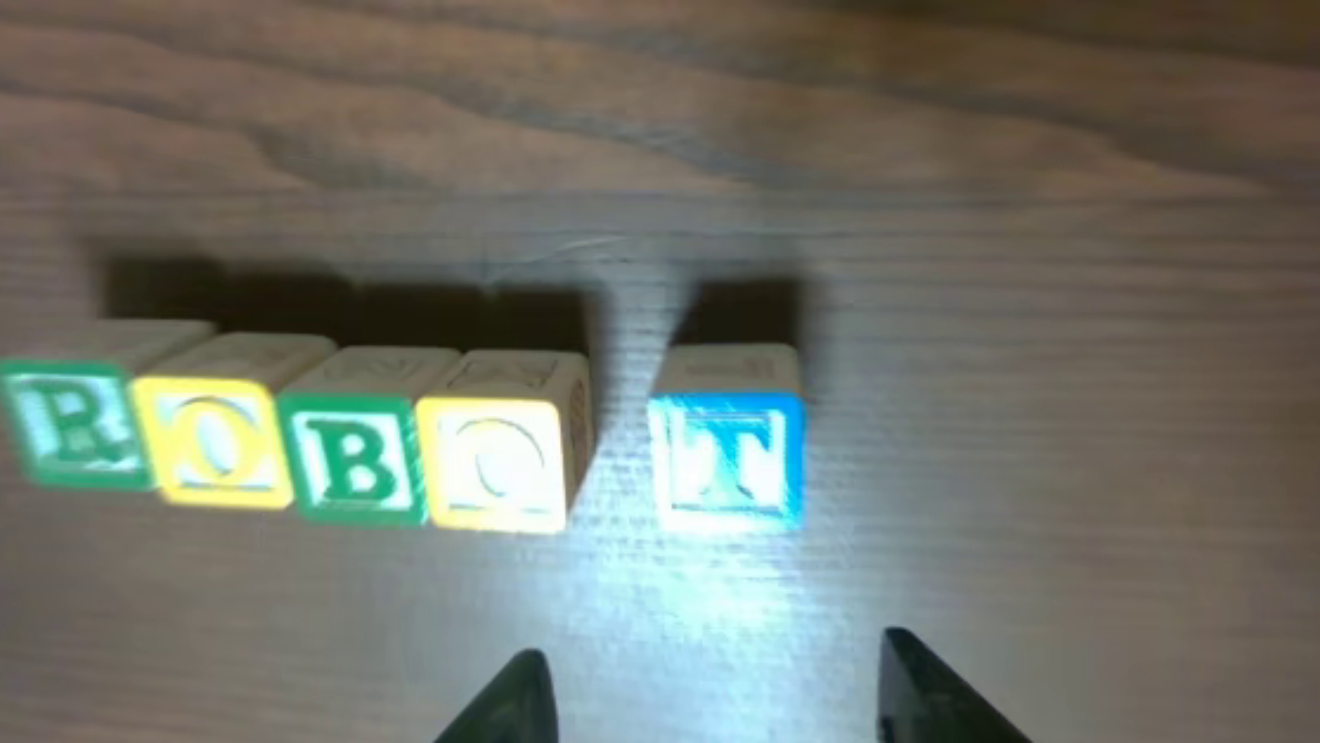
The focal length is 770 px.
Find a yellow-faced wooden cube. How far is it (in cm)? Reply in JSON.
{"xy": [206, 405], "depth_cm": 15.9}
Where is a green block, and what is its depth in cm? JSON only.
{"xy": [65, 386], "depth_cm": 15.9}
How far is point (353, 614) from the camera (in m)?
0.217
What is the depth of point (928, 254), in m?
0.164
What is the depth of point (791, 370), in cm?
16.4
